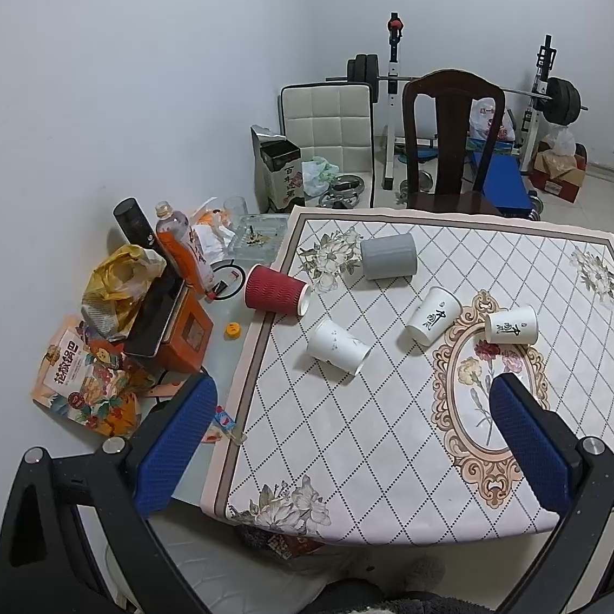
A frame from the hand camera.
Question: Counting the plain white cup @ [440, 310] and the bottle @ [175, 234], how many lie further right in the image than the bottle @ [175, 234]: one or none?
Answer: one

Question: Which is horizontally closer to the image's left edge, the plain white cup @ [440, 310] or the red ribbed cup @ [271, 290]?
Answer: the red ribbed cup

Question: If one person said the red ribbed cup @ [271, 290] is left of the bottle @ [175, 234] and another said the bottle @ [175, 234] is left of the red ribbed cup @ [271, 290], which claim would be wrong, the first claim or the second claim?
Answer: the first claim

